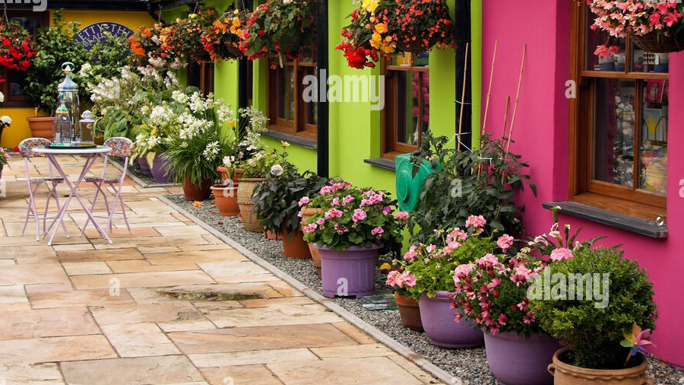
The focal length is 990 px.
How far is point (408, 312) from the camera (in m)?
6.523
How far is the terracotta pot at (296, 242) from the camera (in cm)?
892.2
